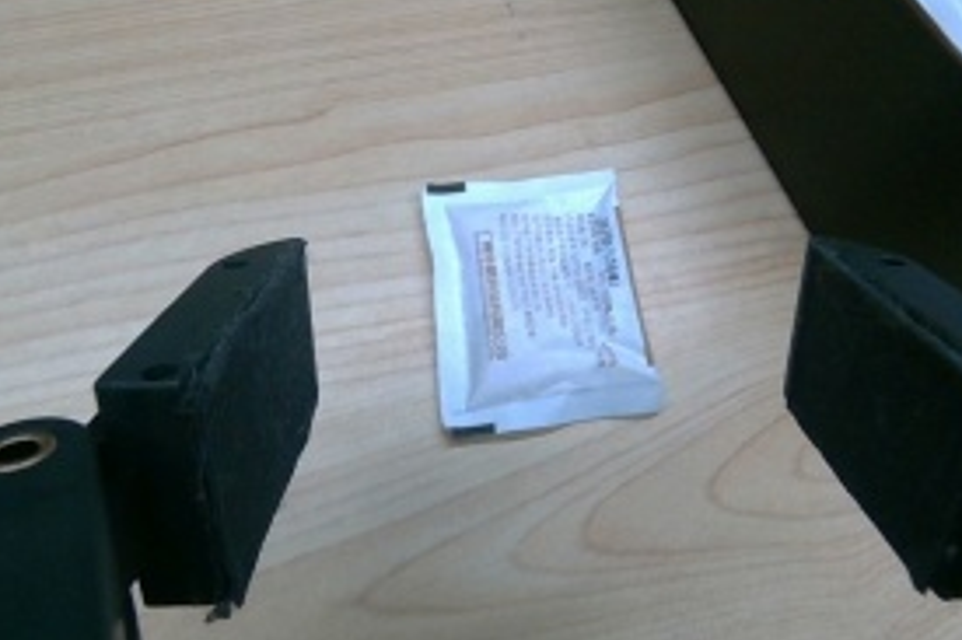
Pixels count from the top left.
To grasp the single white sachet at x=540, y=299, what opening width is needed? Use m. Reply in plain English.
Maybe 0.048m.
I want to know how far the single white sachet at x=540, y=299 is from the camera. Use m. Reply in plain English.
That's 0.182m.
